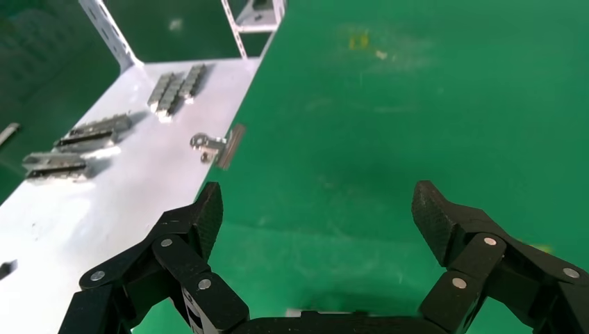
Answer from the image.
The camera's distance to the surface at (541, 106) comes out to 35.5 cm.
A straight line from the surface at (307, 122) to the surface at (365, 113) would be 7.7 cm long.
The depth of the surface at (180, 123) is 63.4 cm.
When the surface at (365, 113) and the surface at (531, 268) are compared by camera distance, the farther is the surface at (365, 113).
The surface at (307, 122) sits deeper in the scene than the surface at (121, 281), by 30.6 cm.
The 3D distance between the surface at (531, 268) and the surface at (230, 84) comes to 67.8 cm.
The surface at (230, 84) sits 69.4 cm from the camera.
